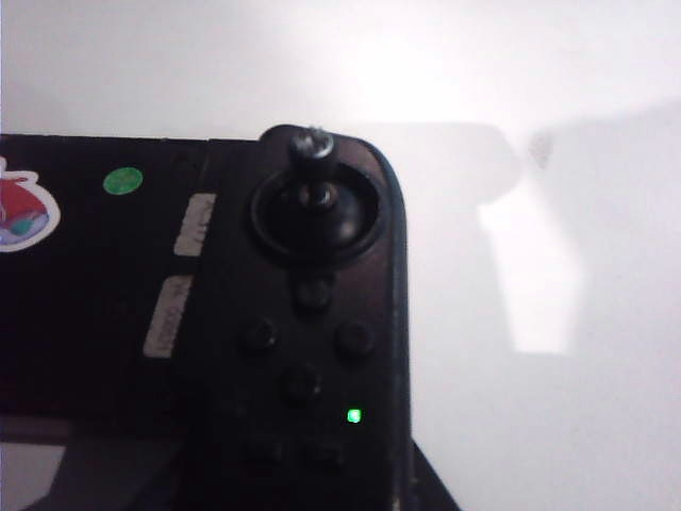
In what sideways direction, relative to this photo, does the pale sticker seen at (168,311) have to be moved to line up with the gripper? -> right
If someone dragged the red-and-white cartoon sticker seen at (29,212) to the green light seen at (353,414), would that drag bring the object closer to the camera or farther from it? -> closer
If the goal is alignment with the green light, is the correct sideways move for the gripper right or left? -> right
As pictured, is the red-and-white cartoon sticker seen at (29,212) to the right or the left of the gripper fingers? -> left
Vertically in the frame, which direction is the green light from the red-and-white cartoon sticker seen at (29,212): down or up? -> down
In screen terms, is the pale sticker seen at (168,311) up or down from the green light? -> up
